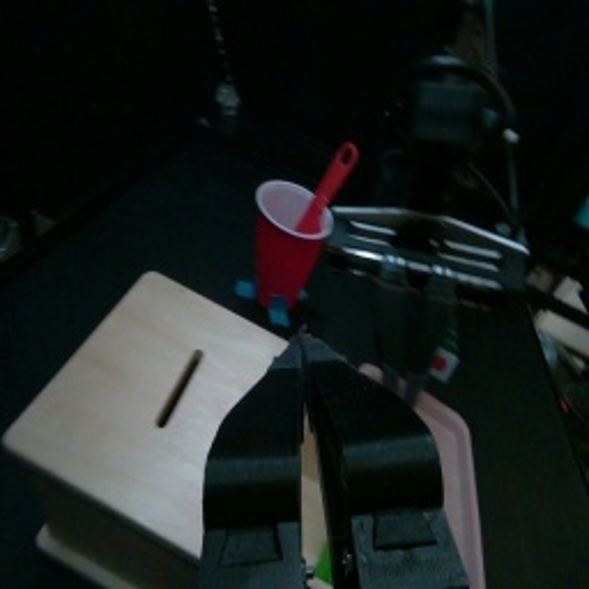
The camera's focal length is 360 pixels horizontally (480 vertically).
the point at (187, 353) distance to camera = 0.261 m
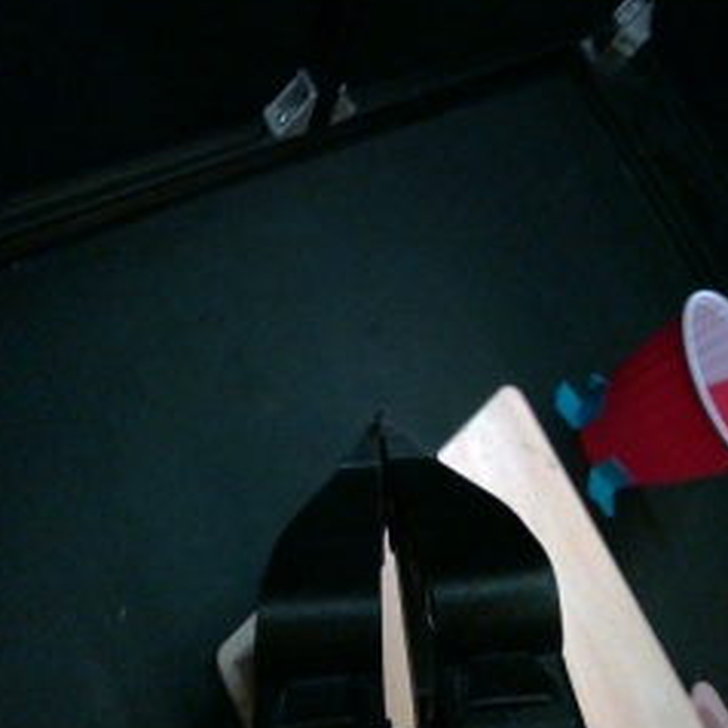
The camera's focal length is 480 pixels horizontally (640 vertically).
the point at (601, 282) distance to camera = 0.452 m
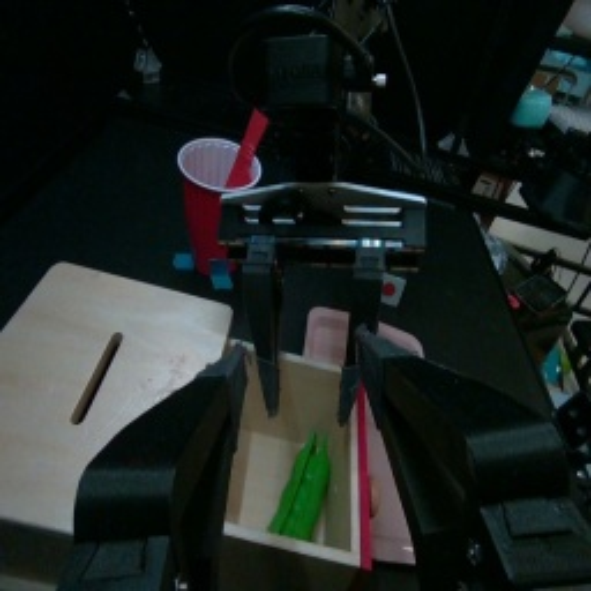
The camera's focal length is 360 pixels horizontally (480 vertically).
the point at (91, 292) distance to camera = 0.262 m
